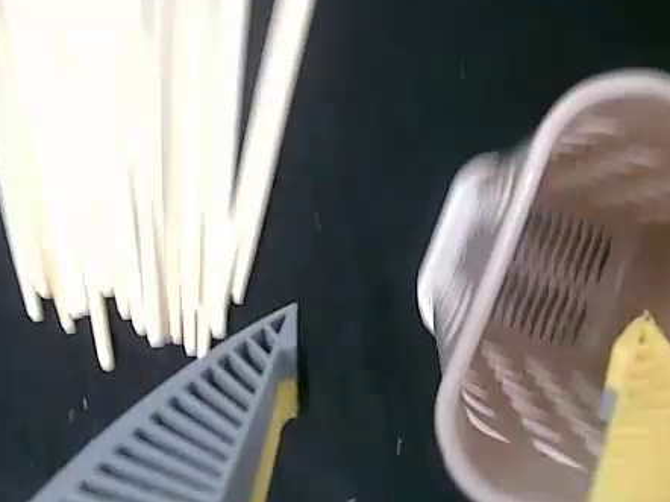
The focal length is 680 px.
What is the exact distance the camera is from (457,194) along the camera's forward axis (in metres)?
0.284

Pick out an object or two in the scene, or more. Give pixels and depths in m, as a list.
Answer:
- chopsticks [115, 88]: 0.315 m

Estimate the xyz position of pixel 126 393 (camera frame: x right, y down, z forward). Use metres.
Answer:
(-0.091, 0.062, 0.308)

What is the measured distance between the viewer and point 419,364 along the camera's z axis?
0.286 m

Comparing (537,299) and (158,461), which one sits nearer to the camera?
(158,461)

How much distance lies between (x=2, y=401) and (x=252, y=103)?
0.577ft

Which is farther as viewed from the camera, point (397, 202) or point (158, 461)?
point (397, 202)

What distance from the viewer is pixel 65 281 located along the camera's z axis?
316 millimetres

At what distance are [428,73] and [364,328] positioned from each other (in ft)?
0.371

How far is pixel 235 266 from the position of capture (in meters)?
0.303

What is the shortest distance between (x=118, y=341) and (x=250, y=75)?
133mm

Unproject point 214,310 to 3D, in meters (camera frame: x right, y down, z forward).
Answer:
(-0.053, 0.026, 0.303)

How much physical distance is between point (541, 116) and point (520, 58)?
0.027 meters

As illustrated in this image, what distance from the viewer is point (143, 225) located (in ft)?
1.017

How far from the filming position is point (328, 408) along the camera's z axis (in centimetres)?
29.4

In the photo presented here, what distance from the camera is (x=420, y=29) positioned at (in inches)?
11.61

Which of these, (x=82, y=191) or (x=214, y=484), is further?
(x=82, y=191)

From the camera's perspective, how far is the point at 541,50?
0.932ft
